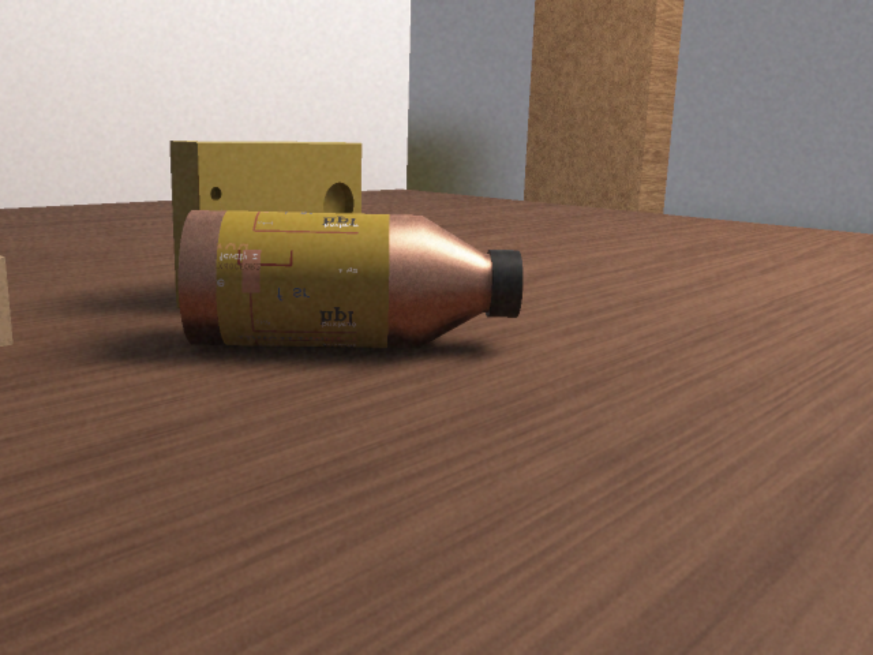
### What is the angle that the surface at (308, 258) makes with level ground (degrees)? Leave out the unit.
62

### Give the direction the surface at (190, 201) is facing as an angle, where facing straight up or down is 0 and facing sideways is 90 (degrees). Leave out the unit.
90

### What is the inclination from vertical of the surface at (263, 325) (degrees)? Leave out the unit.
31

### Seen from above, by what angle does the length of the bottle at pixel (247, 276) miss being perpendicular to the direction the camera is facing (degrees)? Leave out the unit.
4

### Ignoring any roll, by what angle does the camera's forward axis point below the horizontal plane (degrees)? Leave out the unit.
14

